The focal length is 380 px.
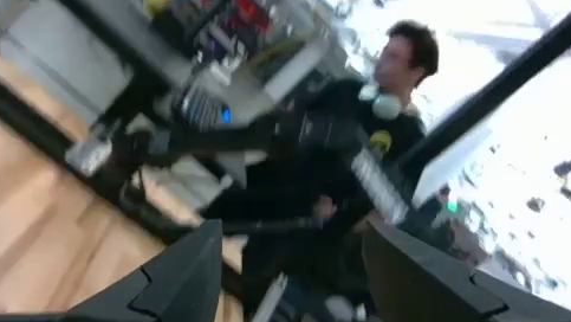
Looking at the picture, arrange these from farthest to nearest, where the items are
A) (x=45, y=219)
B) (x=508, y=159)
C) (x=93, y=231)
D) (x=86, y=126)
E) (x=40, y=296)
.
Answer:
(x=508, y=159)
(x=86, y=126)
(x=93, y=231)
(x=45, y=219)
(x=40, y=296)

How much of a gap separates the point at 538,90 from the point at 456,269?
438.3cm

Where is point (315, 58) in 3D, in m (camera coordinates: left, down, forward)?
(-0.352, -1.260, 4.792)

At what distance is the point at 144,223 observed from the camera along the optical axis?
67.5 cm

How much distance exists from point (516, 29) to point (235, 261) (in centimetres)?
358.6

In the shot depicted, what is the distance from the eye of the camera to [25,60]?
234.2cm

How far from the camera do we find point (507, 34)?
3.497m

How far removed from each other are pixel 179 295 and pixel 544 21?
12.663 feet

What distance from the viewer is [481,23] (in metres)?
3.771

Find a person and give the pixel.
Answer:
[387, 83]

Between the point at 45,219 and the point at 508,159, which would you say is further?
the point at 508,159

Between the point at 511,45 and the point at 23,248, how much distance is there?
398.8 cm

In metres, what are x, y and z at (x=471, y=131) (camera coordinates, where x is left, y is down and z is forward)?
(-0.313, -0.049, 0.671)

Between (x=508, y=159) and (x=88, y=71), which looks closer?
(x=88, y=71)

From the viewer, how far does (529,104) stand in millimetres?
3852

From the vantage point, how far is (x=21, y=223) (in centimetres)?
47.6

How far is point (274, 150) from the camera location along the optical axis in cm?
53.0

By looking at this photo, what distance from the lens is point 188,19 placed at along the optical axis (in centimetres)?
121.8
